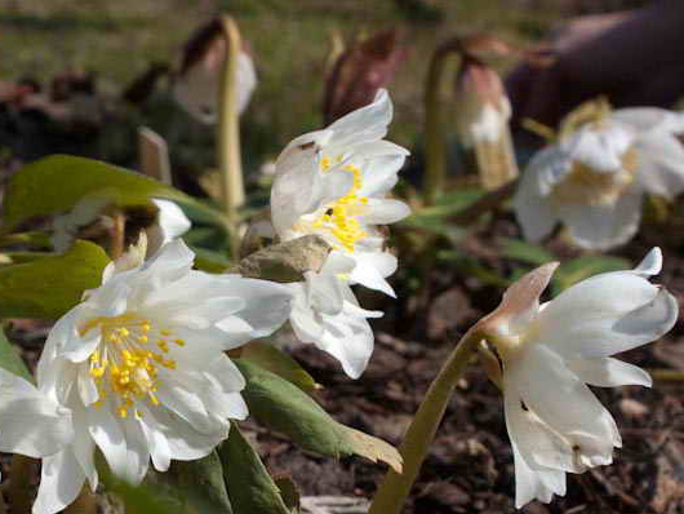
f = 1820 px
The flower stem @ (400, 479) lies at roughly 42.1 cm from the camera.
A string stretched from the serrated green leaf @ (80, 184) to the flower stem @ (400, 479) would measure 11.2 cm.
